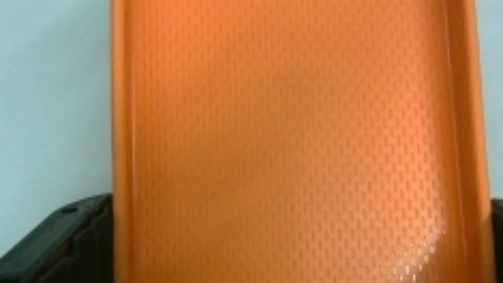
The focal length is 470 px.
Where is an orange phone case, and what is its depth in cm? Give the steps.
Location: (300, 176)
Edges: (115, 182), (487, 175)
Apparent size = sqrt((487 - 115)^2 + (182 - 175)^2) = 372 px
Real size ≈ 6.9 cm
Depth = focal length * real size / apparent size = 470 * 6.9 / 372 = 8.7 cm
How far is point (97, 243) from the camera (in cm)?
7.9
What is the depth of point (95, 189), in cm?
17.3
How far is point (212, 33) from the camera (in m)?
0.095
